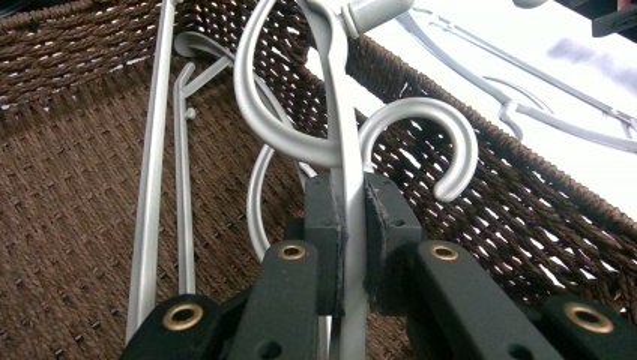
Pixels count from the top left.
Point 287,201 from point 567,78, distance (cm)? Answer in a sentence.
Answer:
Going straight from point 287,201 to point 567,78 covers 44 cm.
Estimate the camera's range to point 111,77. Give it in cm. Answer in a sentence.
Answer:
The camera's distance to point 111,77 comes out to 29 cm.
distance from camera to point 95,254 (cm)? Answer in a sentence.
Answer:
The estimated depth of point 95,254 from the camera is 21 cm.
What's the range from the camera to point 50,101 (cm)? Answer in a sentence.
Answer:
Point 50,101 is at a depth of 26 cm.
